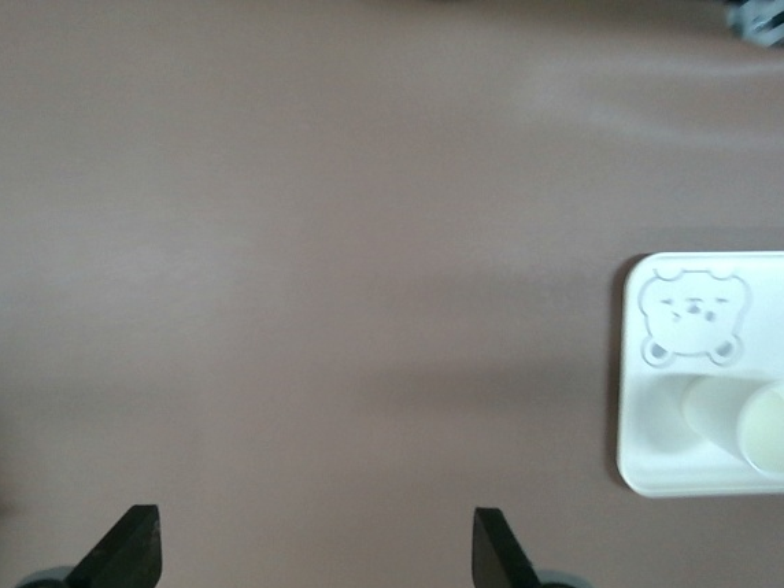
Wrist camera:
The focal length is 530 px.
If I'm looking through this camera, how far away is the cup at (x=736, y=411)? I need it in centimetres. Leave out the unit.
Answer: 41.0
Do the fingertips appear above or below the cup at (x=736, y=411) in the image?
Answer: below
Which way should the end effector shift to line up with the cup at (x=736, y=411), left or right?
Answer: right
